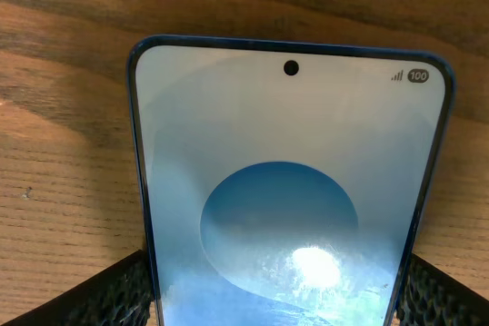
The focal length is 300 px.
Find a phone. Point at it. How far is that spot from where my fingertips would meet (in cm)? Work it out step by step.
Where the fingertips would meet: at (273, 268), depth ≈ 9.5 cm
Phone: at (289, 130), depth ≈ 7.2 cm
Forward = object depth - fingertip depth = 7.2 - 9.5 = -2.3 cm
Right of the fingertips ≈ 0.4 cm
Down from the fingertips ≈ -4.2 cm
Distance = √(forward² + right² + down²) = √((-2.3)² + 0.4² + (-4.2)²) = 4.8 cm
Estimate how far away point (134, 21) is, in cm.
7.0
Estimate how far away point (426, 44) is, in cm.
7.2
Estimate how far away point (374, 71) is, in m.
0.067
